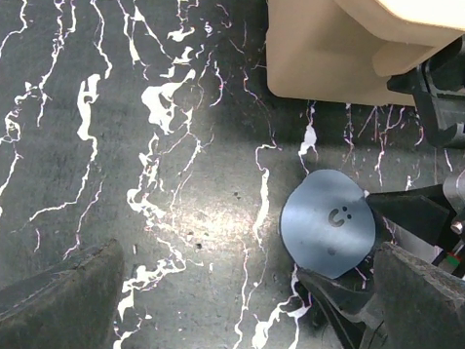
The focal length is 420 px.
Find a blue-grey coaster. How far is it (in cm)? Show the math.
Location: (327, 223)
Edge pixels: (292, 192), (364, 258)
Apparent size = sqrt((364 - 292)^2 + (258 - 192)^2) = 98 px
Physical size: about 8.2 cm
Distance from the camera = focal length * physical size / apparent size = 420 * 8.2 / 98 = 35.1 cm
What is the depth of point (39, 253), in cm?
28.9
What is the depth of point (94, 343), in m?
0.122
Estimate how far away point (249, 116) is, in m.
0.347
